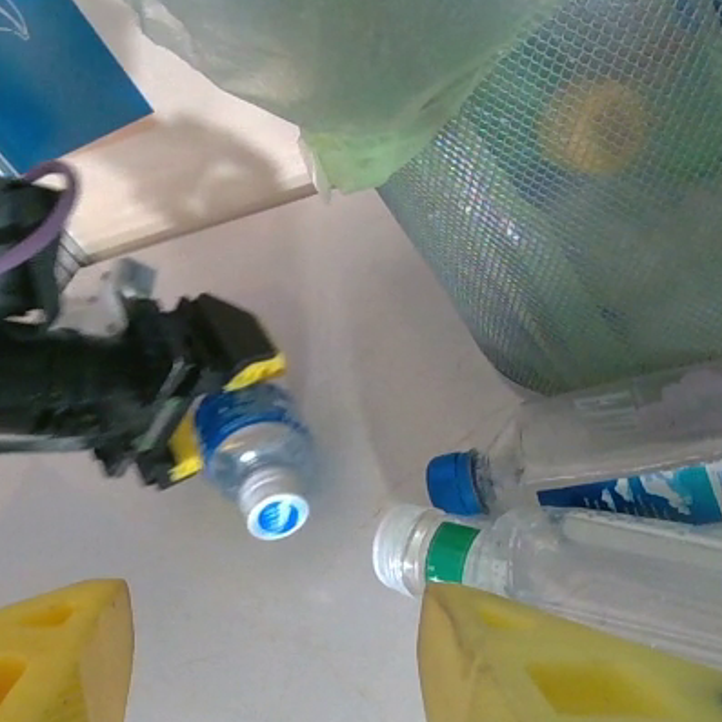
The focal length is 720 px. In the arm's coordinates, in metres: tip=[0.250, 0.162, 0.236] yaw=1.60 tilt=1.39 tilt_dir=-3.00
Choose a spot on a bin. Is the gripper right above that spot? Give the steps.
Bin: pixel (633, 199)
Where the gripper would land: below the image
Offset right in the image ~ 0.092 m
Offset up in the image ~ 0.176 m
Image right, in the arm's axes = (cos(yaw), sin(yaw)) = (cos(1.60), sin(1.60)) = (-0.029, 1.000)
Image up, in the arm's axes = (-sin(yaw), cos(yaw)) = (-1.000, -0.029)
Move = offset right * image right + offset up * image up = 0.092 * (-0.029, 1.000) + 0.176 * (-1.000, -0.029) = (-0.179, 0.087) m
New position = tip + move = (0.250, 0.162) + (-0.179, 0.087) = (0.071, 0.249) m
Distance to move = sqrt((-0.179)**2 + 0.087**2) = 0.199 m
Lined up (within 0.02 m)? 0.199 >= 0.02, so no
